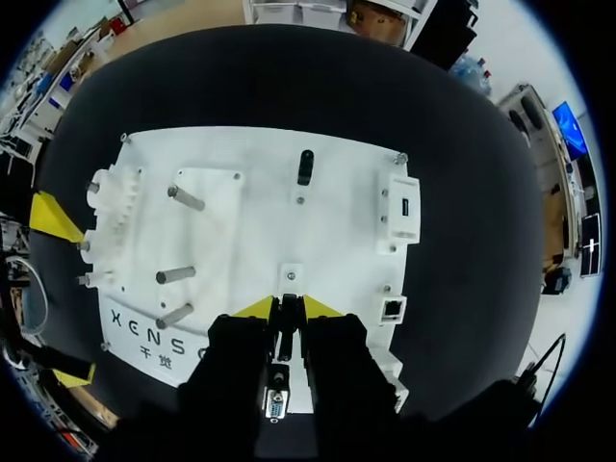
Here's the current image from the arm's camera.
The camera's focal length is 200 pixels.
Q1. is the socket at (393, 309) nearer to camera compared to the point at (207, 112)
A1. Yes.

